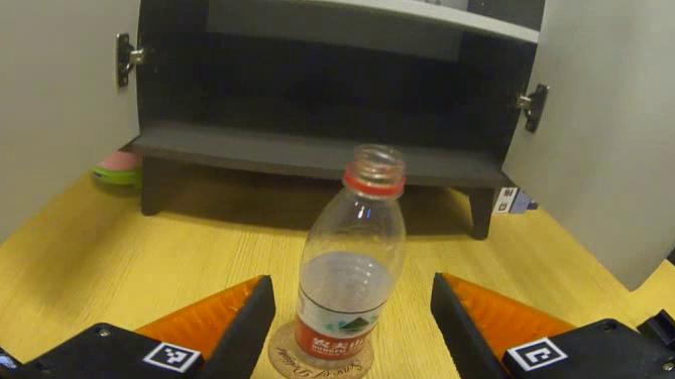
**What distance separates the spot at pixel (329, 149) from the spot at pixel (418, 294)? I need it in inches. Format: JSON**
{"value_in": 8.3}

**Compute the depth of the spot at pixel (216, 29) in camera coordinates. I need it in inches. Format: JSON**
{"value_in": 17.8}

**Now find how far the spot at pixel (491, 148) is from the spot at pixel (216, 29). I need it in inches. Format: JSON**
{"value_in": 19.1}

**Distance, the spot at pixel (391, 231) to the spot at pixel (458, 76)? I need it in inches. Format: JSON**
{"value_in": 17.8}

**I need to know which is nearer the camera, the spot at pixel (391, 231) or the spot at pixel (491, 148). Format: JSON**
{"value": "spot at pixel (391, 231)"}

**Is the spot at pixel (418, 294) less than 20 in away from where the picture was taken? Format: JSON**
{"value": true}

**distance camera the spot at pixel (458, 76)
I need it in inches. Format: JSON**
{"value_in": 19.6}

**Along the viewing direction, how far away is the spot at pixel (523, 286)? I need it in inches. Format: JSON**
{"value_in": 13.8}

